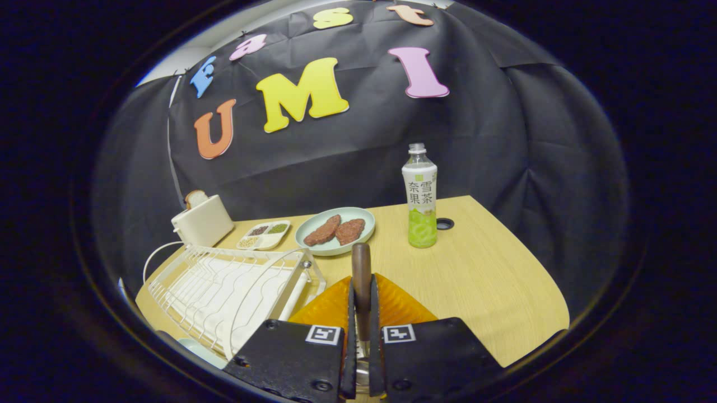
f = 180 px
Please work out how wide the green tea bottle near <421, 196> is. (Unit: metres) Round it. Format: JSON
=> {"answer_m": 0.05}
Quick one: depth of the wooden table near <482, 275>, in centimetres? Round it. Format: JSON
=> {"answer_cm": 23}
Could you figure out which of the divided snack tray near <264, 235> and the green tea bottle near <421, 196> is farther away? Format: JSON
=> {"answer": "divided snack tray"}
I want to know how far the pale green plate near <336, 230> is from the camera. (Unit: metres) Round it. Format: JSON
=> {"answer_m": 0.43}
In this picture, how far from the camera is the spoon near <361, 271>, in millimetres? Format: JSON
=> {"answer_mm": 124}
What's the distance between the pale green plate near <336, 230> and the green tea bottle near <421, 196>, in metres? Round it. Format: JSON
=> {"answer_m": 0.23}
